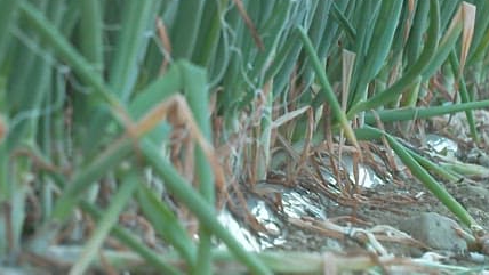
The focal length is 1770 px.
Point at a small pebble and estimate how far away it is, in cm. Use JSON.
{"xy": [435, 232], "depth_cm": 110.5}
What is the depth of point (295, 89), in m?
1.174
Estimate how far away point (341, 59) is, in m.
1.204
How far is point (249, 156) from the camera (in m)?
1.098
